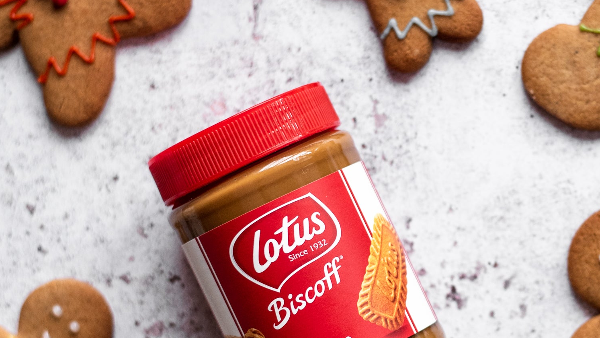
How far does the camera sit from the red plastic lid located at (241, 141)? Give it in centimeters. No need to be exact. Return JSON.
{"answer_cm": 43}
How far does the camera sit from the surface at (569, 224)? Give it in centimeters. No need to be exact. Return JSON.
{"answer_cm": 49}
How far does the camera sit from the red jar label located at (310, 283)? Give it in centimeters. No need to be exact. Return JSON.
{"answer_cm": 43}
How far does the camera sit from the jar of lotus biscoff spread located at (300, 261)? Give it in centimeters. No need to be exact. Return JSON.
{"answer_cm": 43}
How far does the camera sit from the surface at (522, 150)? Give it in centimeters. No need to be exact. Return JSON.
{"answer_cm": 49}
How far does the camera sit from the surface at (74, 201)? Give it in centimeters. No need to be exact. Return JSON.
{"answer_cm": 50}
